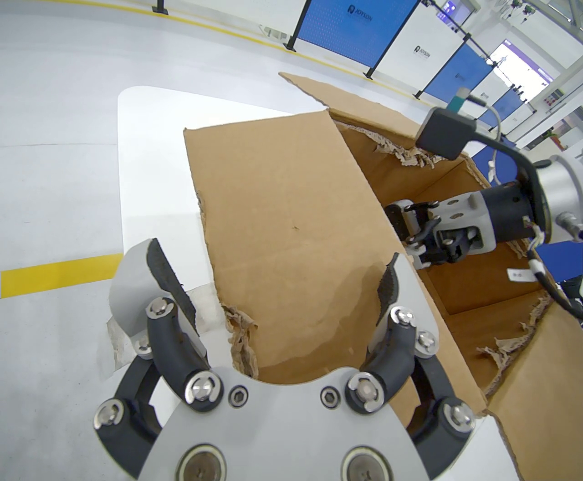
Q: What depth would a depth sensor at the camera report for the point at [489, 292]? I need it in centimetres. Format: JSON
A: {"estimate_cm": 30.9}
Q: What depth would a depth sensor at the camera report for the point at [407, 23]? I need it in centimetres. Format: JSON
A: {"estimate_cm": 267.6}
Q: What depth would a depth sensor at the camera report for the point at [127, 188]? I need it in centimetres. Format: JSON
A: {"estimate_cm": 24.9}
